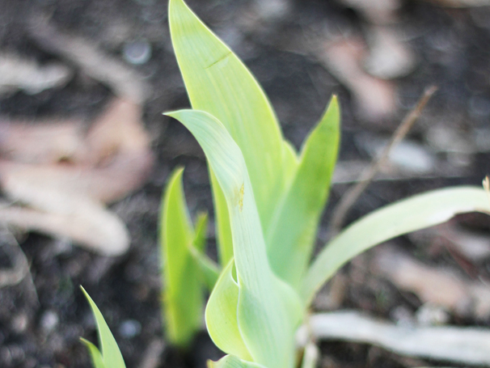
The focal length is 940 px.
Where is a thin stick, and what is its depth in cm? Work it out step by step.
Position in the image: (378, 163)
Endpoints: (331, 236), (433, 85)
Size in pixels = √((433 - 331)² + (236 - 85)²) = 182 px
True size ≈ 4.6 cm
Depth = focal length · true size / size in pixels = 940 · 4.6 / 182 = 23.8 cm
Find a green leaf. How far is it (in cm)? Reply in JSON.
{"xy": [250, 251], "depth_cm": 19.2}
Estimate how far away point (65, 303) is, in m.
0.293
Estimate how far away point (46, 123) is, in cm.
34.5
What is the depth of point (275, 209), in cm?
22.7
